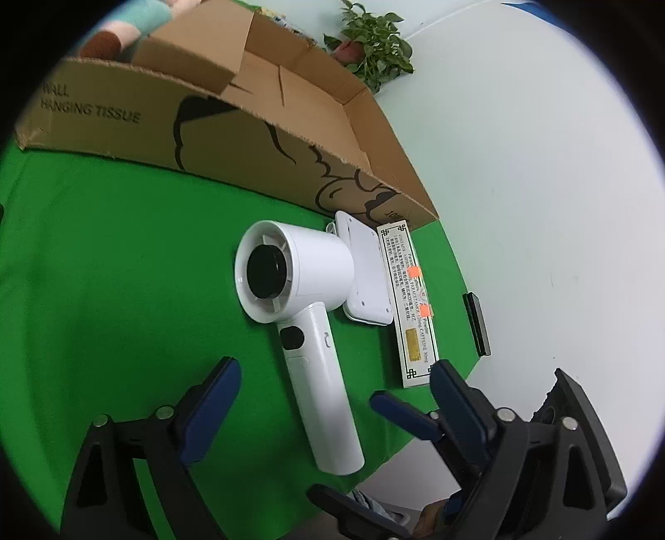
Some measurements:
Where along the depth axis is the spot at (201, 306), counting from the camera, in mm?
Roughly 133 mm
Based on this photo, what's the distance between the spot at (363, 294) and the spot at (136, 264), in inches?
Roughly 7.0 in
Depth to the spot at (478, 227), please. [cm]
Roughly 65.2 cm
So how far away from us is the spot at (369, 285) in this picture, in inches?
Roughly 9.3 in
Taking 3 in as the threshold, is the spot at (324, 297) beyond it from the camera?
Yes
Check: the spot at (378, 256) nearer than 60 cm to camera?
Yes
